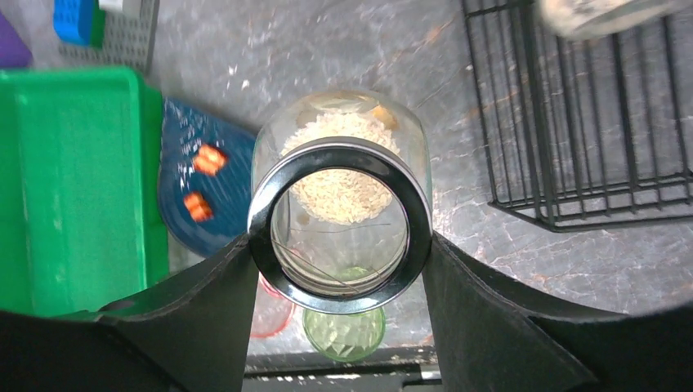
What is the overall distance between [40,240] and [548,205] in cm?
67.2

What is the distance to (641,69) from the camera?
1.202ft

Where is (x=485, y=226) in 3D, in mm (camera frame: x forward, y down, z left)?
(411, 35, -165)

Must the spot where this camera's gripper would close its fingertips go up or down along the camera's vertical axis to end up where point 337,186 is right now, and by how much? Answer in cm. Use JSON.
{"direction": "up", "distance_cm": 2.1}

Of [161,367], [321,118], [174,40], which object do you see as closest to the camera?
[161,367]

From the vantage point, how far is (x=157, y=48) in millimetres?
451

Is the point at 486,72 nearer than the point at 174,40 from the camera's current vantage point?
Yes

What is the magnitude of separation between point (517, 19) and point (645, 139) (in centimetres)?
18.7

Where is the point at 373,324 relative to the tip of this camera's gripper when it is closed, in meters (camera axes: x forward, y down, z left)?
(0.190, 0.106, -0.029)

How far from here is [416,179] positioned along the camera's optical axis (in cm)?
13.6

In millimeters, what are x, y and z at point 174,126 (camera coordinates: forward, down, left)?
(429, -86, 208)

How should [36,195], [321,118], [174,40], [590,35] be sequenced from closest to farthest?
[321,118] → [590,35] → [174,40] → [36,195]

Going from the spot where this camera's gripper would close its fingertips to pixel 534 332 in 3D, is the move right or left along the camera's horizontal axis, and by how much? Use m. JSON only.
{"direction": "right", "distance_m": 0.033}

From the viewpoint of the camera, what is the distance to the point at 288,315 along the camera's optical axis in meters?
0.46

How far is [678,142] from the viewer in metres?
0.37

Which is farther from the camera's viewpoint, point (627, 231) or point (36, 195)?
point (36, 195)

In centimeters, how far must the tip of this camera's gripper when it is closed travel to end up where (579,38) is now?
22.4

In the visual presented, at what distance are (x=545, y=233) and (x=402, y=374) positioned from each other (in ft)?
0.80

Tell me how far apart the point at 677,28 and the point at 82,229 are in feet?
2.46

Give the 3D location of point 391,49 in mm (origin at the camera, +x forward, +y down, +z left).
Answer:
(409, -171, -55)

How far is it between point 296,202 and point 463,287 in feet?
0.23

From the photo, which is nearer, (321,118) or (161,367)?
(161,367)

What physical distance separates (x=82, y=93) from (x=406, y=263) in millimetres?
521

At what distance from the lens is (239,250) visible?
116 mm

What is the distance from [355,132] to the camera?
13.0 cm

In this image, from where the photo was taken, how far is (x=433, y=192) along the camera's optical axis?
0.42 metres

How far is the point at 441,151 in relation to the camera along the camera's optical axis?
41.1cm
